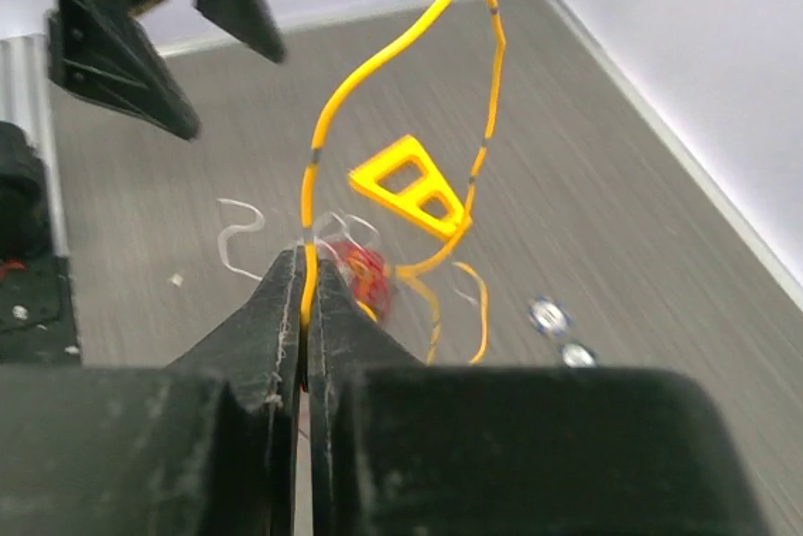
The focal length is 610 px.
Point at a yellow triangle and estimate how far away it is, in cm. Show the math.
Location: (427, 190)
Opposite edges: (379, 152), (434, 235)
Size in the image = sqrt((434 - 379)^2 + (235 - 152)^2) = 100 px
True size ≈ 11.4 cm
Distance = focal length * true size / size in the image = 610 * 11.4 / 100 = 69.5 cm
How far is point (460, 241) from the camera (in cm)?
65.4
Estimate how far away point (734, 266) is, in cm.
65.1
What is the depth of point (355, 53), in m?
0.81
